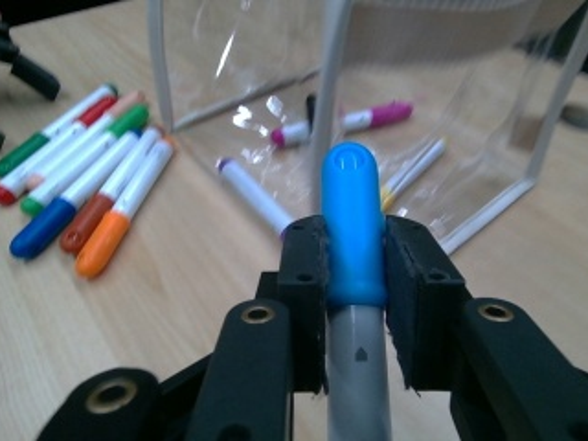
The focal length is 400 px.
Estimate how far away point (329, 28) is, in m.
0.12
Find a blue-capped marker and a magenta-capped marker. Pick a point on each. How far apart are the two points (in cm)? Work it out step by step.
Blue-capped marker: pixel (52, 219), depth ≈ 26.3 cm
Magenta-capped marker: pixel (383, 114), depth ≈ 36.0 cm
Gap across the image ≈ 25.2 cm
Depth gap = 36.0 - 26.3 = 9.7 cm
Distance = sqrt(gap across the image^2 + depth gap^2) = sqrt(25.2^2 + 9.7^2) = 27.0 cm
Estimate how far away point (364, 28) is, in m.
0.12
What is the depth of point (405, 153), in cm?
34.0
